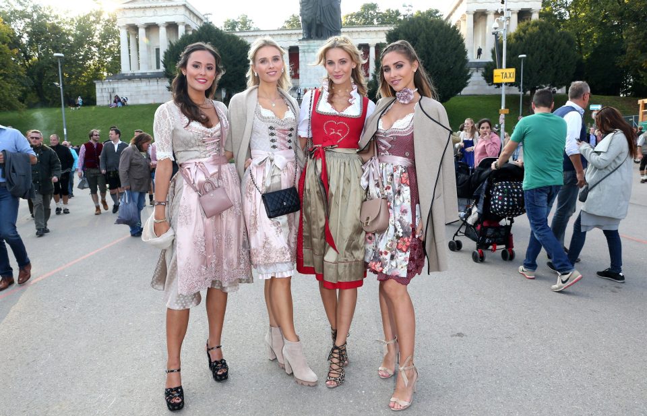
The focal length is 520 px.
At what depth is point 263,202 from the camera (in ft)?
11.4

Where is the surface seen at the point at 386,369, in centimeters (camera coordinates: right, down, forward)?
(43, 111, 358)

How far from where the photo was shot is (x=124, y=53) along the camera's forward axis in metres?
66.8

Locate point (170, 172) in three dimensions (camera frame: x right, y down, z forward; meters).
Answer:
(-1.01, -0.24, 3.44)

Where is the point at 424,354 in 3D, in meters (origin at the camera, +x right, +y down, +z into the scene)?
(0.76, 1.11, 3.92)

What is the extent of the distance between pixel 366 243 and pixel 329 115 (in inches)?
35.8

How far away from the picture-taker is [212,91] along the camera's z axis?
12.7ft

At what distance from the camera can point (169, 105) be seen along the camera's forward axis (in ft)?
11.2

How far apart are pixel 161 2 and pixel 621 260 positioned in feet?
226

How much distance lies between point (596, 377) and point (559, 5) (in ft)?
231

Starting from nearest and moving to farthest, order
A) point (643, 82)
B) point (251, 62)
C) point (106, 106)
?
1. point (251, 62)
2. point (643, 82)
3. point (106, 106)

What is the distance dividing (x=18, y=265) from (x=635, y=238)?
884 centimetres

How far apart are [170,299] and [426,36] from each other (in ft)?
148

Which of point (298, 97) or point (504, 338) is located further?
point (298, 97)

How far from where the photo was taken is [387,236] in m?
3.40

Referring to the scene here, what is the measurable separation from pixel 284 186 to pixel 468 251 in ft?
16.0

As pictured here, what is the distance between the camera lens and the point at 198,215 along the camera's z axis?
3.41 meters

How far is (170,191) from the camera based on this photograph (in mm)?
3504

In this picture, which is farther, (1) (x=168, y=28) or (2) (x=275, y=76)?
(1) (x=168, y=28)

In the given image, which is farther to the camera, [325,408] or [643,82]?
[643,82]

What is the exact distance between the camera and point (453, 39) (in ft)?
147

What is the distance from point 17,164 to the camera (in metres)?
6.20

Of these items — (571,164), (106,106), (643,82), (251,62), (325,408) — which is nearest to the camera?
(325,408)
